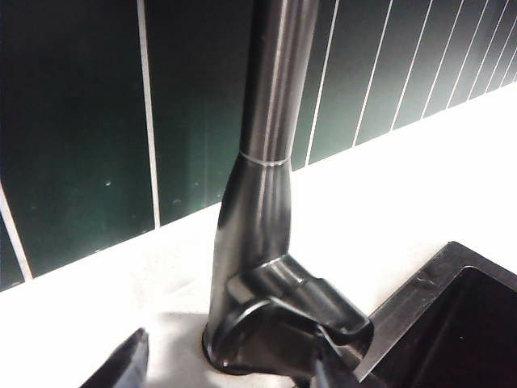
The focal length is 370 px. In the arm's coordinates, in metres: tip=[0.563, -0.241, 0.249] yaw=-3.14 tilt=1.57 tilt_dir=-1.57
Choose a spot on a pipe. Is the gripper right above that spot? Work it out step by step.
Pipe: pixel (271, 106)
Spot straight below the gripper: (229, 341)
Gap right in the picture ≈ 0.009 m
Gap up in the picture ≈ 0.085 m
Picture right, in the arm's axes = (cos(yaw), sin(yaw)) = (cos(-3.14), sin(-3.14)) = (-1.000, -0.002)
Picture up, in the arm's axes = (-sin(yaw), cos(yaw)) = (0.002, -1.000)
Move = gap right * picture right + gap up * picture up = 0.009 * (-1.000, -0.002) + 0.085 * (0.002, -1.000) = (-0.009, -0.085) m
Target = tip + move = (0.563, -0.241) + (-0.009, -0.085) = (0.554, -0.326) m
Distance to move = sqrt((-0.009)^2 + (-0.085)^2) = 0.085 m
Lined up (within 0.02 m)? 0.085 >= 0.02, so no
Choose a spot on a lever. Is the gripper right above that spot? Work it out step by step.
Lever: pixel (307, 300)
Spot straight below the gripper: (229, 341)
Gap right in the picture ≈ 0.029 m
Gap up in the picture ≈ 0.060 m
Picture right, in the arm's axes = (cos(yaw), sin(yaw)) = (cos(-3.14), sin(-3.14)) = (-1.000, -0.002)
Picture up, in the arm's axes = (-sin(yaw), cos(yaw)) = (0.002, -1.000)
Move = gap right * picture right + gap up * picture up = 0.029 * (-1.000, -0.002) + 0.060 * (0.002, -1.000) = (-0.029, -0.060) m
Target = tip + move = (0.563, -0.241) + (-0.029, -0.060) = (0.534, -0.301) m
Distance to move = sqrt((-0.029)^2 + (-0.060)^2) = 0.067 m
Lined up (within 0.02 m)? 0.067 >= 0.02, so no
